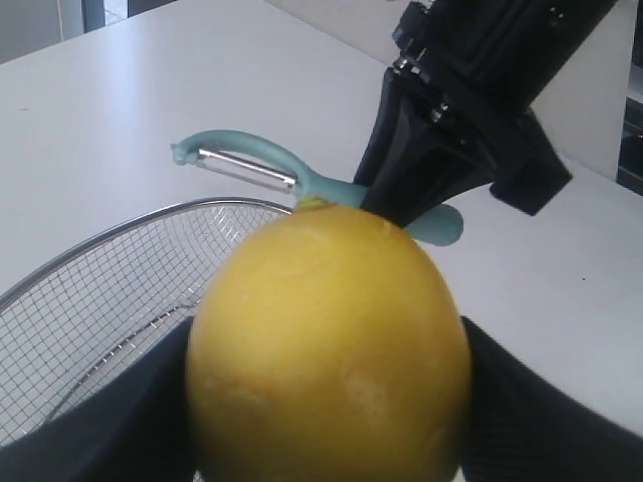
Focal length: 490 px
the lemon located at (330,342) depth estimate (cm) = 8
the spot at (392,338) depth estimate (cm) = 8
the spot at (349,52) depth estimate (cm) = 76
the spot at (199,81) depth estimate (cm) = 61
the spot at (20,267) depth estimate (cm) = 37
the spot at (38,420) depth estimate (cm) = 29
